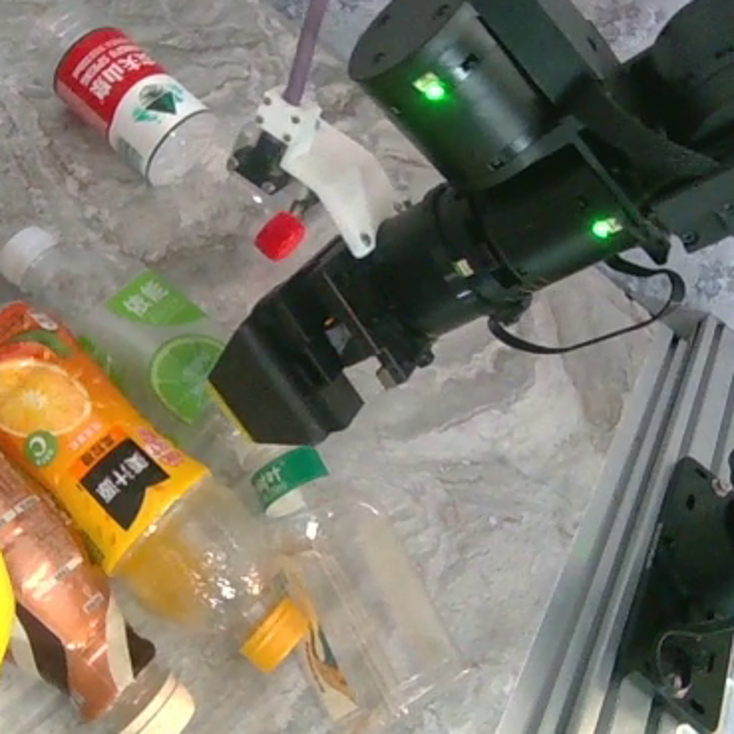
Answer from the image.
how far till the fingertips are even with the lime-label bottle @ (x=150, y=337)
Tell me briefly.
Approx. 0.274 m.
Operator check: the lime-label bottle @ (x=150, y=337) left or right of TCP? Tell me briefly.
Easy: left.
